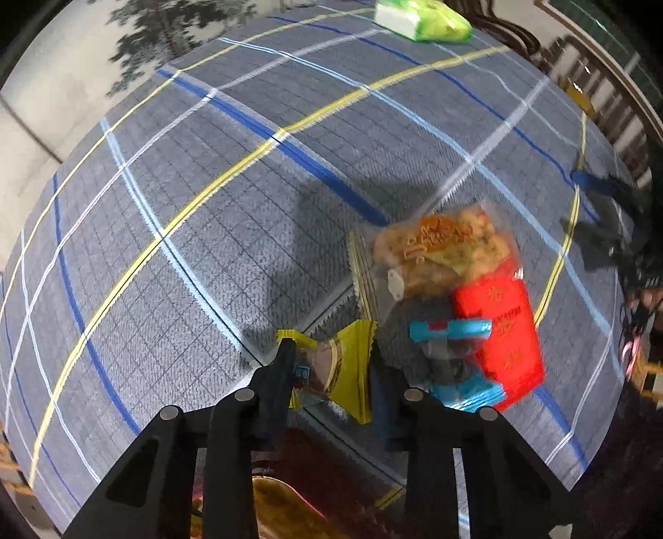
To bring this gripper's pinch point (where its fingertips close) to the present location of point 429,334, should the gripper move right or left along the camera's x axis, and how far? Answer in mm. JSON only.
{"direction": "right", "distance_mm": 51}

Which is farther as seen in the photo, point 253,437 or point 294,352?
point 294,352

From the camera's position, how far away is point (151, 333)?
0.128m

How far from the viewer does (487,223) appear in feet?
0.390

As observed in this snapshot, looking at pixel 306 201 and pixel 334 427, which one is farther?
pixel 306 201

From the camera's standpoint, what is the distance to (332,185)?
0.495 ft

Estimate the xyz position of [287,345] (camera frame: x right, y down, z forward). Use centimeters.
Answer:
(-1.9, 2.8, 10.8)

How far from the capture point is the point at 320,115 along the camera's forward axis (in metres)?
0.167

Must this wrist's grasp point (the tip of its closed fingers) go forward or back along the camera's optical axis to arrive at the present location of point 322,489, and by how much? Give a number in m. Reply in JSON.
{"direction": "back", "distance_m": 0.049}

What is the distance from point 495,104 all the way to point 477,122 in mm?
65

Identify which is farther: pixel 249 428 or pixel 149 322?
pixel 149 322

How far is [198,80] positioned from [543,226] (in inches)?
14.37

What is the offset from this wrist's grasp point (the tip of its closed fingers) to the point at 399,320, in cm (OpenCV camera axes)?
(3.8, -1.4, 0.2)

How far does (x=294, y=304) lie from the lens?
13.4cm

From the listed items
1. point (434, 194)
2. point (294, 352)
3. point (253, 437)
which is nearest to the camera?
point (253, 437)

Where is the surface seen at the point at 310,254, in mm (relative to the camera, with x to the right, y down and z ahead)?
(-11, -15, 140)

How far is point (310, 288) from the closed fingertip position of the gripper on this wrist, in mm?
34

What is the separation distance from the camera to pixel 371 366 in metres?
0.098

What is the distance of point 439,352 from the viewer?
114mm

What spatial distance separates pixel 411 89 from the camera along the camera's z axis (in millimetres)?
181

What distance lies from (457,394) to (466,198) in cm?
12.7

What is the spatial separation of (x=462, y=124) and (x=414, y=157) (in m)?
0.078

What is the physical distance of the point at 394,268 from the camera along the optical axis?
119 mm

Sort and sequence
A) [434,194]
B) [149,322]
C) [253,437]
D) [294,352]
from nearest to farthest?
[253,437]
[294,352]
[149,322]
[434,194]

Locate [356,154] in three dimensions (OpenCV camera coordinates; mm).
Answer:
(18, -87, 158)

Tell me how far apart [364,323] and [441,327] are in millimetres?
44

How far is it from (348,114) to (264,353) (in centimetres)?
18.0
